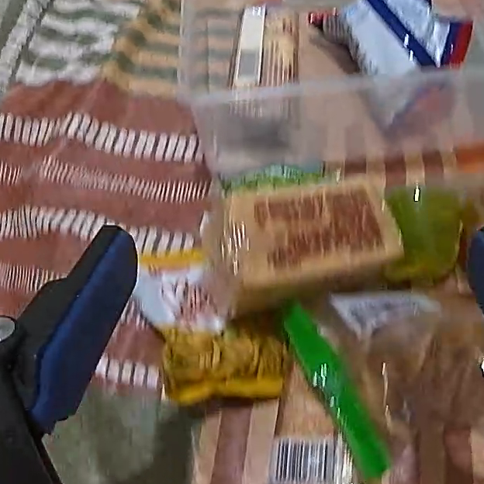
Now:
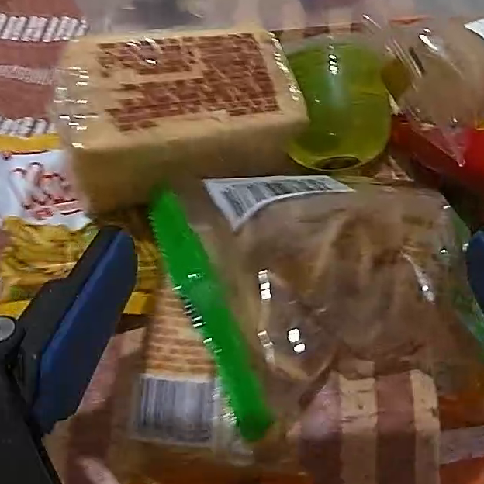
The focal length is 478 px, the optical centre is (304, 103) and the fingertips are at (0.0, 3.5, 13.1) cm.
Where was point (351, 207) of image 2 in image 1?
[438, 319]
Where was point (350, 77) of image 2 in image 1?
[430, 212]
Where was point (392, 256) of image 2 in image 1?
[465, 351]
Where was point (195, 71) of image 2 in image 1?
[324, 221]
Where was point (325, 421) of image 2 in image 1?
[409, 467]
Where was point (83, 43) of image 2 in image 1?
[240, 196]
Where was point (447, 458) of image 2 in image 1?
out of view
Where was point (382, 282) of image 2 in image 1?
[458, 369]
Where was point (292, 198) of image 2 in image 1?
[399, 313]
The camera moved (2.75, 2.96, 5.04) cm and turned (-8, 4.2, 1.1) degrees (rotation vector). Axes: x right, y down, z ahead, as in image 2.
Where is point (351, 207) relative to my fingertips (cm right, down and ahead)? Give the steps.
Same point in image 1: (438, 319)
Lens distortion: too large to triangulate
Depth by eye ≈ 12.0 cm
Right of the camera = (x - centre x) × depth / focal length = (351 - 304) × 12.0 / 478 = 1.2 cm
Down from the camera = (y - centre y) × depth / focal length = (207 - 103) × 12.0 / 478 = 2.6 cm
Offset = (right, down, depth) - fingertips = (1.2, 2.6, 12.0) - (0.0, 3.5, 13.1) = (1.2, -0.9, -1.1) cm
Between the fingers? maybe
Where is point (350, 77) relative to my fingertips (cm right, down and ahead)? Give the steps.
Same point in image 1: (430, 212)
Lens distortion: too large to triangulate
Depth by eye ≈ 17.0 cm
Right of the camera = (x - centre x) × depth / focal length = (350 - 304) × 17.0 / 478 = 1.6 cm
Down from the camera = (y - centre y) × depth / focal length = (77 - 103) × 17.0 / 478 = -0.9 cm
Offset = (right, down, depth) - fingertips = (1.6, -0.9, 17.0) - (0.0, 3.5, 13.1) = (1.6, -4.4, 3.9) cm
Between the fingers? no
